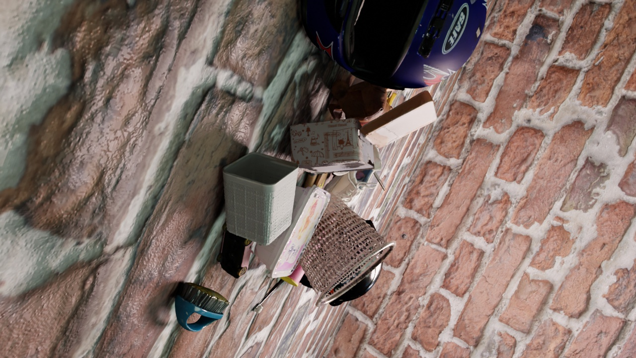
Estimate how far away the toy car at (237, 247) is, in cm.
78.1
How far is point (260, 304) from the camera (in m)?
1.19
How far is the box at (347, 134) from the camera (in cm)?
85.0
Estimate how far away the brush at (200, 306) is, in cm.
75.3
